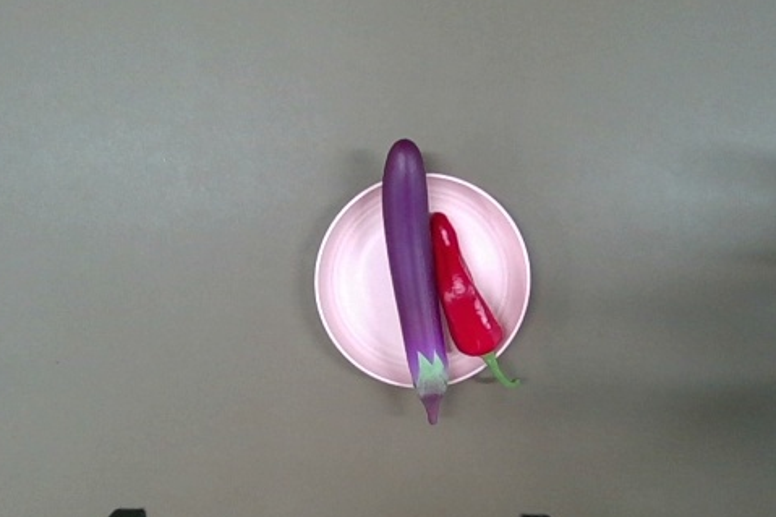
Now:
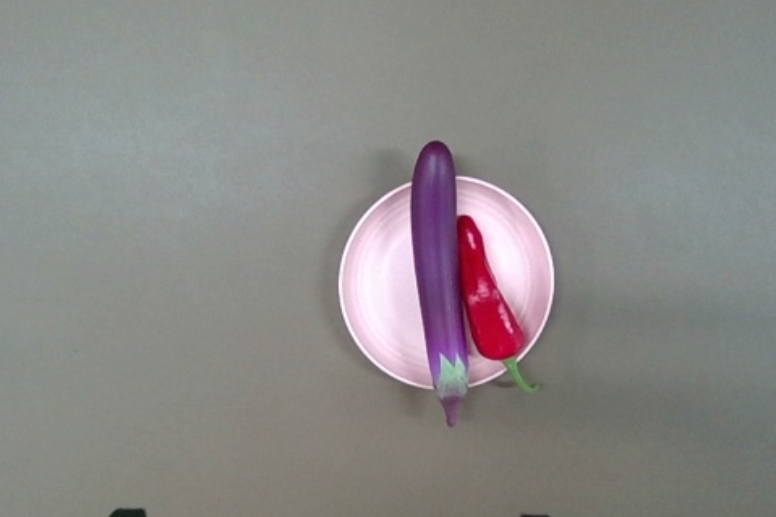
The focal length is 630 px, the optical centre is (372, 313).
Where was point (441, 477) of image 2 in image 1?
[426, 475]
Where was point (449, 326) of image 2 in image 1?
[426, 324]
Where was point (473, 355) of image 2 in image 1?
[452, 352]
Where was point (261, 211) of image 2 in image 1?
[235, 216]
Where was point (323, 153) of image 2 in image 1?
[294, 155]
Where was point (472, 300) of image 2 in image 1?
[448, 297]
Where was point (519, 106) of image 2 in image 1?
[489, 101]
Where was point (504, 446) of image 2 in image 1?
[488, 442]
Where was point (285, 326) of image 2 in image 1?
[264, 330]
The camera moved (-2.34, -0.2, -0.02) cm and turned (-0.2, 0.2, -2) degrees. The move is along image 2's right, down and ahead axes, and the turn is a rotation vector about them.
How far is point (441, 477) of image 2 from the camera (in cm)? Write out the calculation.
In image 1: (426, 475)
Lens distortion: small
With the camera's turn undone = (426, 475) rotated by (0.2, -0.2, 2) degrees = (418, 474)
Disparity in x = 418 − 441 = -23 px
Pixels from centre = 418 − 372 = 46 px
Depth = (focal length × move right − pixels from centre × move ahead) ÷ disparity = (630 × (-2.34) − 46 × (-0.02)) ÷ (-23) = (-1474.2 − (-0.92)) ÷ (-23) = -1473.28 ÷ (-23) = 64.1 cm
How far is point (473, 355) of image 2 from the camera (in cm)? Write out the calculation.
In image 1: (452, 352)
Lens distortion: small
With the camera's turn undone = (452, 352) rotated by (0.2, -0.2, 2) degrees = (448, 353)
Disparity in x = 448 − 473 = -25 px
Pixels from centre = 448 − 372 = 76 px
Depth = (focal length × move right − pixels from centre × move ahead) ÷ disparity = (630 × (-2.34) − 76 × (-0.02)) ÷ (-25) = (-1474.2 − (-1.52)) ÷ (-25) = -1472.68 ÷ (-25) = 58.9 cm
